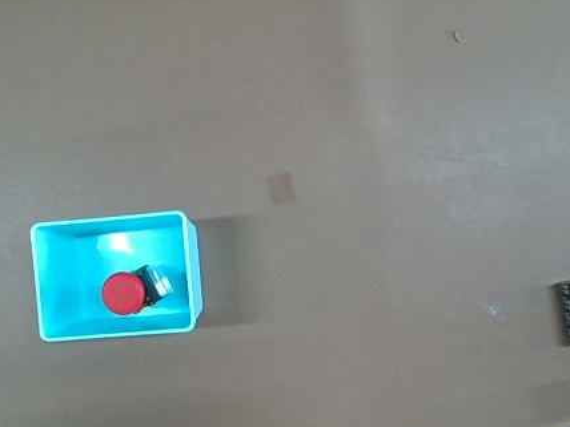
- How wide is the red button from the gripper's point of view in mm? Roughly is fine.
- Roughly 37 mm
